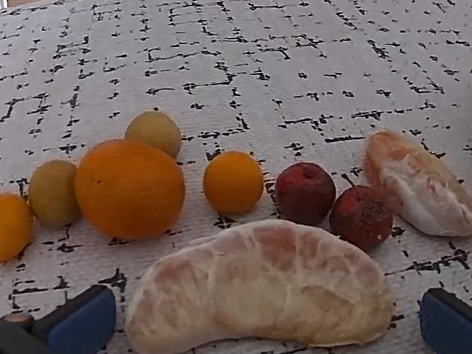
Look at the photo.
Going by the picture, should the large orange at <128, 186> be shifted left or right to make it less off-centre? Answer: Right
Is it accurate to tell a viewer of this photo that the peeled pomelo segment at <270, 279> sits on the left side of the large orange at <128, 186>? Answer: No
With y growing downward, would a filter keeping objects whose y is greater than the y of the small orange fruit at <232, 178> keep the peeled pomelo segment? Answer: Yes
